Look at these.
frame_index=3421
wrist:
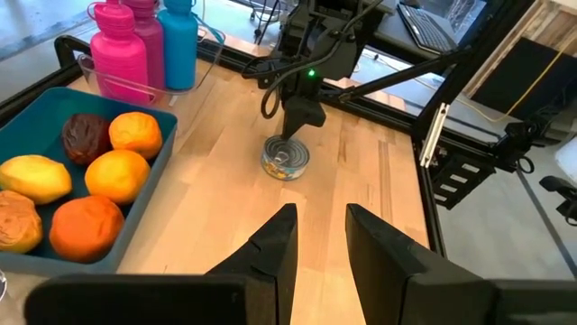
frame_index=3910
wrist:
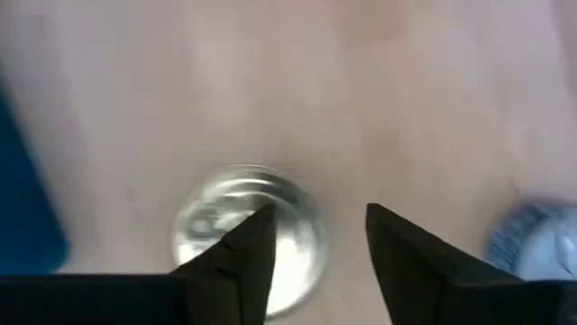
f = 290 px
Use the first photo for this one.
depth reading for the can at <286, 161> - 52.2 centimetres
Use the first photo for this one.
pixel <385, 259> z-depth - 6.9 centimetres
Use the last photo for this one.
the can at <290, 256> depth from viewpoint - 19.9 centimetres
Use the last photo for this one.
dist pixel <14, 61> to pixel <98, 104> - 6.2 centimetres
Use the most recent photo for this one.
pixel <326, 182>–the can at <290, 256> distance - 5.6 centimetres
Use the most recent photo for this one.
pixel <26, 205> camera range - 18.8 centimetres
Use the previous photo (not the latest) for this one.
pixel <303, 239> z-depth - 44.9 centimetres
